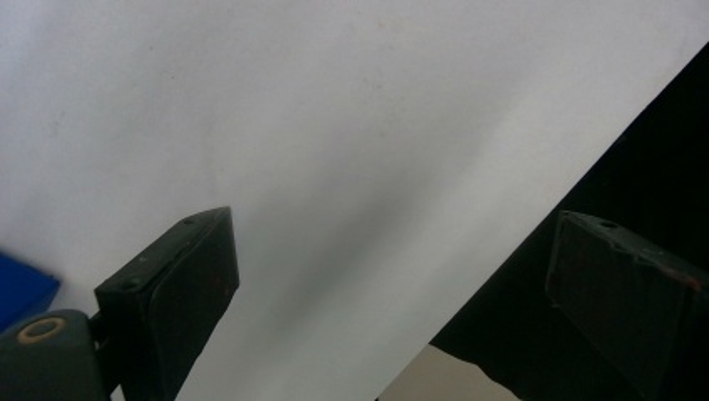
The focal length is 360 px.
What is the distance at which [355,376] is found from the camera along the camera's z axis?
21.2cm

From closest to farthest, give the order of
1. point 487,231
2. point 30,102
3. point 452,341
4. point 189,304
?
1. point 189,304
2. point 30,102
3. point 487,231
4. point 452,341

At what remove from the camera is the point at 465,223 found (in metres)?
0.194

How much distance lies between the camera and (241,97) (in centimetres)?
15.1

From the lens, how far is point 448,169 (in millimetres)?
182

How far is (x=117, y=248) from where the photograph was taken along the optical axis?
0.160m

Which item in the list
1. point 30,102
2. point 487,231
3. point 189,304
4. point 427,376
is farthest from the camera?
point 427,376

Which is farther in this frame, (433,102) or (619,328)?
(433,102)

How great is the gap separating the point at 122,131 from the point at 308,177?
0.078 metres

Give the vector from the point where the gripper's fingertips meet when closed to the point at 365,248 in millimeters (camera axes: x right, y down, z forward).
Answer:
(-4, 17, 73)

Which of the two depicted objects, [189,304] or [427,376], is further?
[427,376]

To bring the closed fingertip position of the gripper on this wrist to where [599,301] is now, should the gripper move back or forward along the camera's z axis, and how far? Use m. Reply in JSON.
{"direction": "back", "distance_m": 0.034}

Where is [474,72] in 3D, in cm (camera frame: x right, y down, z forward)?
(5.6, -6.0, 16.9)

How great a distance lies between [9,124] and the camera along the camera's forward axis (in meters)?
0.136

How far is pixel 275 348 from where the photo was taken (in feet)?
0.640

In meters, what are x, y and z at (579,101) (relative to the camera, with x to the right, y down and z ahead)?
(0.115, -0.051, 0.184)

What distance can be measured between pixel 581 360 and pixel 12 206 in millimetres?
383

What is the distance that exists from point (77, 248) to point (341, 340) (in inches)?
5.31

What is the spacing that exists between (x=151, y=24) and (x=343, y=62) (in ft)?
0.245

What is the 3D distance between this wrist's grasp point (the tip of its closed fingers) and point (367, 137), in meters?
0.066

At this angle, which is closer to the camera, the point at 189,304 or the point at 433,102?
the point at 189,304

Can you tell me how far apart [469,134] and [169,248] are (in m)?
0.148

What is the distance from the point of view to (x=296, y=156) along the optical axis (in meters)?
0.164

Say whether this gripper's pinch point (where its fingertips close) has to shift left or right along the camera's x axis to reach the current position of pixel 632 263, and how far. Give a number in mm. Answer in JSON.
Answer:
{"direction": "right", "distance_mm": 45}

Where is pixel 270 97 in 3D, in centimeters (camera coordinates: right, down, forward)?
(-3.6, -4.4, 15.3)

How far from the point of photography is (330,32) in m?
0.150
